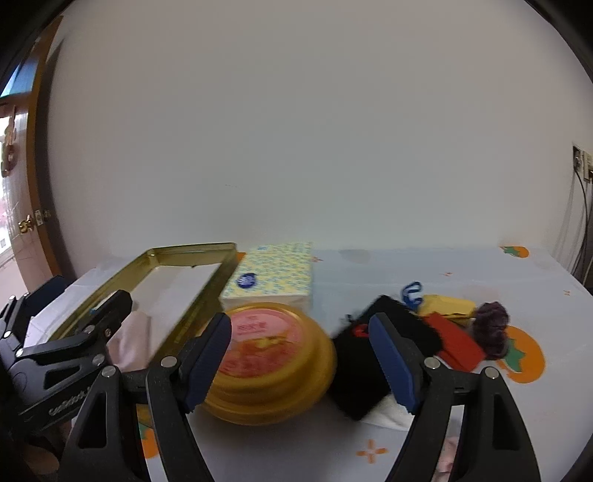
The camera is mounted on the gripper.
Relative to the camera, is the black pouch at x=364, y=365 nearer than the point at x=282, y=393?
no

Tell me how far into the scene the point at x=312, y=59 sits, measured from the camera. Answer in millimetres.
~254 mm

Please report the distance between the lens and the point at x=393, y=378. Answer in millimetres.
~77 mm

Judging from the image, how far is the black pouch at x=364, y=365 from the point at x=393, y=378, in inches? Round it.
~3 in

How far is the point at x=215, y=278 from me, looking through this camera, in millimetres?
~260 mm

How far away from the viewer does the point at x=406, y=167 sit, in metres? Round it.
~0.32 m

